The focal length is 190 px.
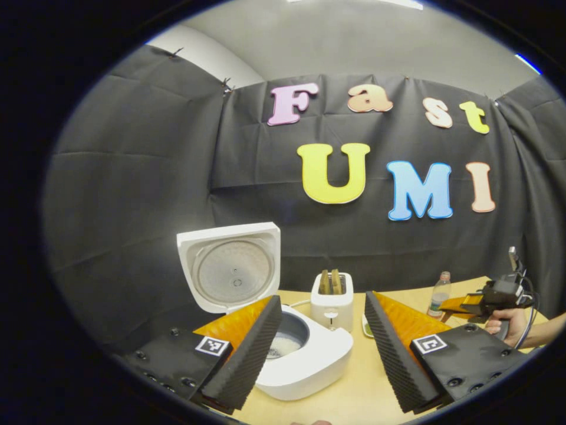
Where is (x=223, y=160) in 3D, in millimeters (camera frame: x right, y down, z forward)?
(-358, -337, 1028)

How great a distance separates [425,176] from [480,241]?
547mm

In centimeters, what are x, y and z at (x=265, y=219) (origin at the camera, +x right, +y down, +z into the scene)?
(-9.5, 4.0, 97.5)

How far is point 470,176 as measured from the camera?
596 millimetres

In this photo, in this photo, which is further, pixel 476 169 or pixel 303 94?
pixel 303 94

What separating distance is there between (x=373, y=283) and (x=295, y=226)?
534 mm

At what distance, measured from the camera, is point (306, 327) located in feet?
1.232

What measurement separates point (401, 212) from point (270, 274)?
2.236 ft

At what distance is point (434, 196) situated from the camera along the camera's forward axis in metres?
0.688

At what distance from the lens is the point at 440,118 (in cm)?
63.5

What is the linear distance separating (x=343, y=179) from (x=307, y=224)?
0.310 meters

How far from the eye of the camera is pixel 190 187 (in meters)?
0.894

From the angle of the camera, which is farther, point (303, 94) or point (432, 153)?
point (303, 94)

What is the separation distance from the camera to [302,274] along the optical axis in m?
0.946

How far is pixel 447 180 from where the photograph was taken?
0.656 metres

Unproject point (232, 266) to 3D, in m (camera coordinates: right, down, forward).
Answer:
(-0.128, 0.146, 0.428)

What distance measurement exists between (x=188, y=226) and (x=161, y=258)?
0.238 m

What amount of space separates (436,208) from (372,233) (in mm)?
367

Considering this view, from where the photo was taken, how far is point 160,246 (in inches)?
28.42

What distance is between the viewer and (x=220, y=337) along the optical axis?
0.080m

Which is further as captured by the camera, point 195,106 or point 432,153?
point 195,106
